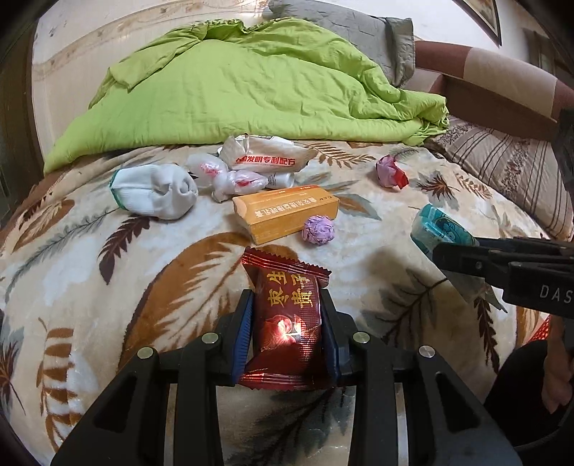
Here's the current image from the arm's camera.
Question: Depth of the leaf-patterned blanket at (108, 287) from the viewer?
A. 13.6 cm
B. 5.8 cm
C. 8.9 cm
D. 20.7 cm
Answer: A.

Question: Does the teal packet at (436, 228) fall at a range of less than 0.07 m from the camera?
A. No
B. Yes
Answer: A.

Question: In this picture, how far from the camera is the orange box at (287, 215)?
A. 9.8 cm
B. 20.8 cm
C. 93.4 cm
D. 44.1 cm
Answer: B.

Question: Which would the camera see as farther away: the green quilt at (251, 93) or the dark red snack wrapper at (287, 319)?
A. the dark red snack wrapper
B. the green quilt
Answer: B.

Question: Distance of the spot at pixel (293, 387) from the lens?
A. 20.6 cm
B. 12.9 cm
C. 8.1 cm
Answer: C.

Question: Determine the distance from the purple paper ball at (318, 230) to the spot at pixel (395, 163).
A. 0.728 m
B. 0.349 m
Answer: B.

